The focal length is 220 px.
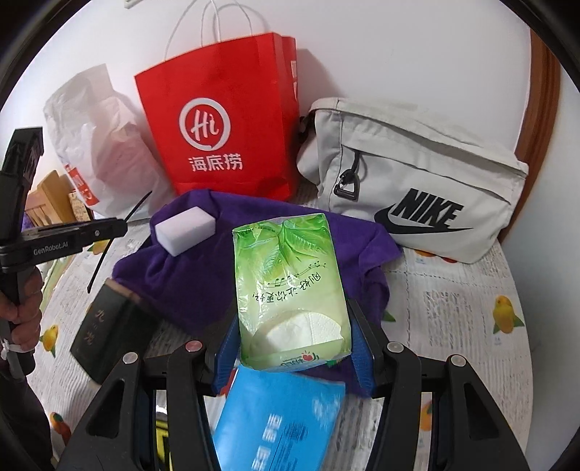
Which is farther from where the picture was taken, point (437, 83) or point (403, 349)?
point (437, 83)

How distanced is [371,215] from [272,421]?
260mm

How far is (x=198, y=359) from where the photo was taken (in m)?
0.067

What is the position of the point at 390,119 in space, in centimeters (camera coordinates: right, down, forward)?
(10.9, -14.5, 20.8)

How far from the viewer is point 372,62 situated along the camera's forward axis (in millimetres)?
255

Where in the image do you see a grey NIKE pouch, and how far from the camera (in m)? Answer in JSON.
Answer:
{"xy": [416, 178], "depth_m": 0.228}

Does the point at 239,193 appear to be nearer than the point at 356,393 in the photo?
No

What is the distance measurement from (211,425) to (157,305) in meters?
0.147

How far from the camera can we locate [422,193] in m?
0.233

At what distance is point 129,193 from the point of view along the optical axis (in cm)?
31.5

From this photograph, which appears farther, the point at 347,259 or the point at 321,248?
the point at 347,259

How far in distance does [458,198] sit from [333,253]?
226 mm

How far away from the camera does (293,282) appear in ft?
0.328

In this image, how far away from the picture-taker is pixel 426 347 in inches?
8.00

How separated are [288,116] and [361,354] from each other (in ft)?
0.987

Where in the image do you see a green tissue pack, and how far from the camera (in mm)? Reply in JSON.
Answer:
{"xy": [290, 286], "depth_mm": 99}

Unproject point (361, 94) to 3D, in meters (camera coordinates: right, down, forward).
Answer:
(0.113, -0.258, 0.304)

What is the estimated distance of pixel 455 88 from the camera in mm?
243

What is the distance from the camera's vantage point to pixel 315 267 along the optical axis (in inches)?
4.06

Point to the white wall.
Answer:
[363,44]
